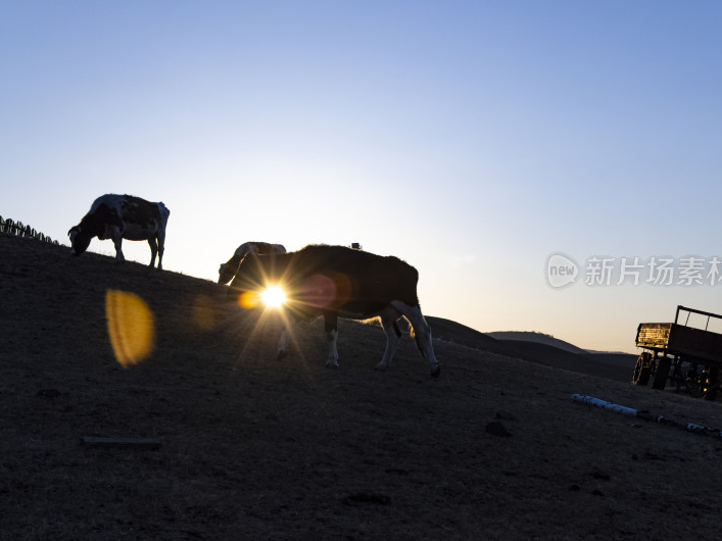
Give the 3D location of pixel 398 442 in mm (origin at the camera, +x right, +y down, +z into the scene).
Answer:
(549, 2499, 9300)

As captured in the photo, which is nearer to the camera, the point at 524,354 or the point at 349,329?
the point at 349,329

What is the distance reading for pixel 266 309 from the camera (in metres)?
18.7

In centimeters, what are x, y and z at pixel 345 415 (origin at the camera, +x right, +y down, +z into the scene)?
(-24, 233, 1025)

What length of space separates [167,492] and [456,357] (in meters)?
11.9

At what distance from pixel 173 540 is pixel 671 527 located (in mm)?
5428

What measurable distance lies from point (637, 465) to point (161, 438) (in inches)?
273

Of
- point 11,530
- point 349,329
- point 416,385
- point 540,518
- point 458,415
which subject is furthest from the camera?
point 349,329

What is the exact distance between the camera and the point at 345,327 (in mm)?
19941

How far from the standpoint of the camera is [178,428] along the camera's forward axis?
8.71 meters

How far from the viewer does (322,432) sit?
9308 mm

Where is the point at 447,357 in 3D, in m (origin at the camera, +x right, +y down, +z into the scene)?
(2.34, 2.35, 17.23)

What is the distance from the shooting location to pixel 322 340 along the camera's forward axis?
1690 centimetres

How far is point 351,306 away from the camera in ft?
46.7

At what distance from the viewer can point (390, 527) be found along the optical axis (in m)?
6.33

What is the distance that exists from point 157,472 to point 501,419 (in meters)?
6.35

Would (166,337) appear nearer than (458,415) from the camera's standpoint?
No

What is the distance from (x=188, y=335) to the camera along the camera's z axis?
582 inches

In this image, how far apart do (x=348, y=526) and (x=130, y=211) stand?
18671 millimetres

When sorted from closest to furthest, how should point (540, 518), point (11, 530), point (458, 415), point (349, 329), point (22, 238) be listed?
point (11, 530) < point (540, 518) < point (458, 415) < point (349, 329) < point (22, 238)

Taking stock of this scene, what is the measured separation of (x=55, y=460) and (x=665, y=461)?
8.73 metres

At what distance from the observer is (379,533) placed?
242 inches
